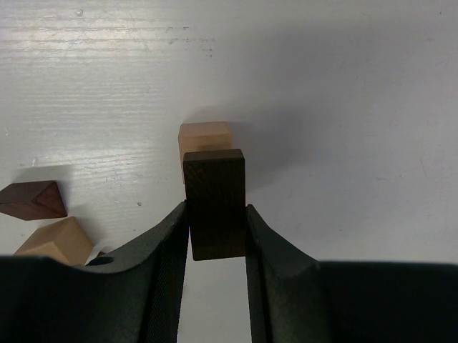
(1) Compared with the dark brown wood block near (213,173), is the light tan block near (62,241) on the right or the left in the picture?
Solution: left
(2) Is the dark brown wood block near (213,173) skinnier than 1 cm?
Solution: no
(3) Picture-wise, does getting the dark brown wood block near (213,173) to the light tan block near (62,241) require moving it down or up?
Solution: down
